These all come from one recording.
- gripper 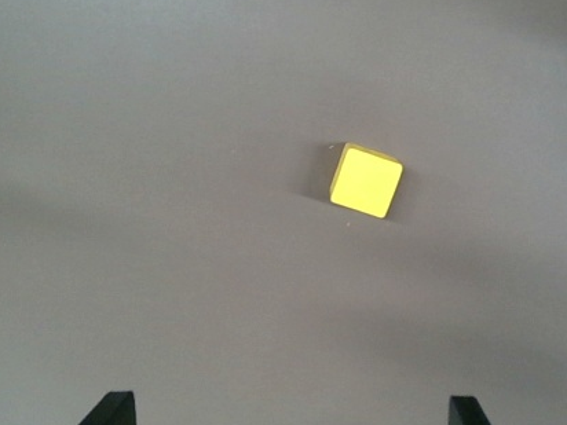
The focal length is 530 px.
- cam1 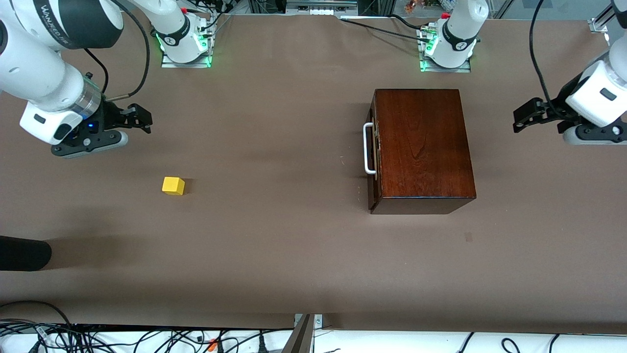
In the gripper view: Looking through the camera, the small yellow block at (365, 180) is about 457mm away.
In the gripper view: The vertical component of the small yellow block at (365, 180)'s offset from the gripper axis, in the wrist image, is 55mm up.
